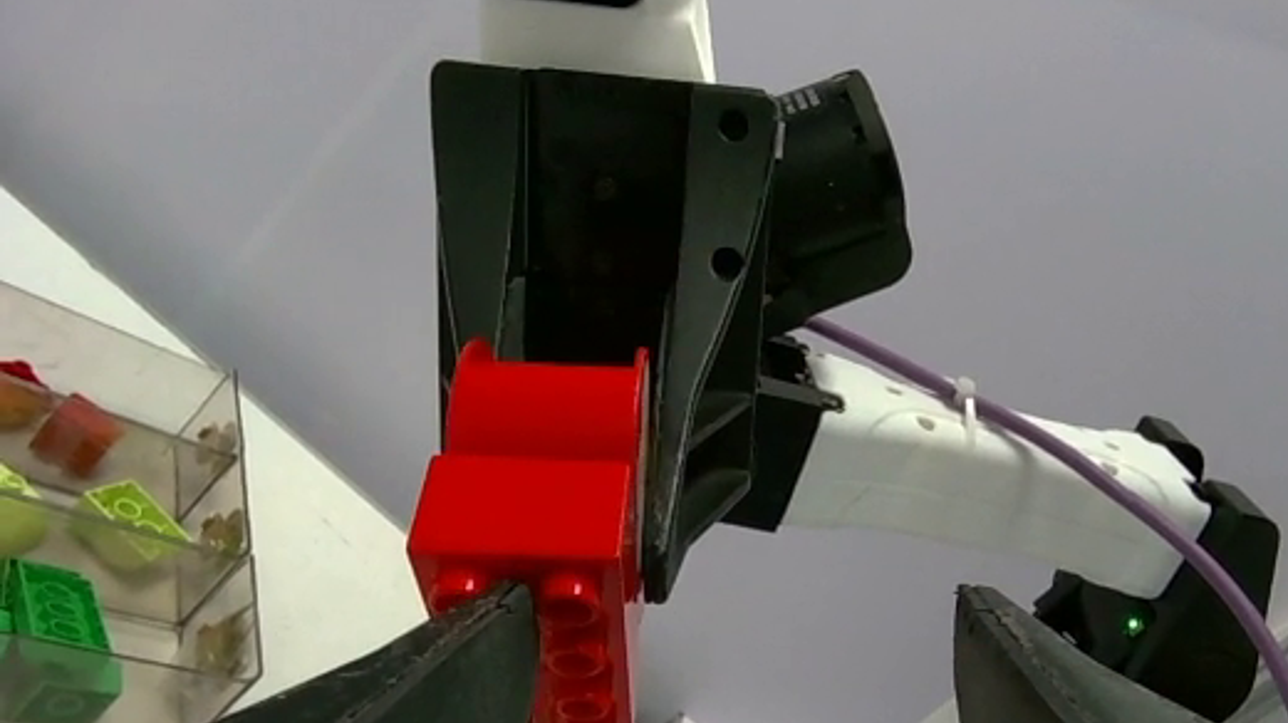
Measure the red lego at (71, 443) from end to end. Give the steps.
True span ≈ 3.6 cm
Opposite edges: (56, 464), (98, 409)
Span in the image = √((98 - 56)² + (464 - 409)²) = 69 px
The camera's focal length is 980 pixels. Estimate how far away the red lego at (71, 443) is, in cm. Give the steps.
Depth = focal length × true span / span in the image = 980 × 3.6 / 69 = 51.1 cm
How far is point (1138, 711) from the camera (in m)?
0.092
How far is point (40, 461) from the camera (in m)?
0.514
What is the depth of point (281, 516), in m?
0.645
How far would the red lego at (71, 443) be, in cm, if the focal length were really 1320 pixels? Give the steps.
Depth = focal length × true span / span in the image = 1320 × 3.6 / 69 = 68.9 cm
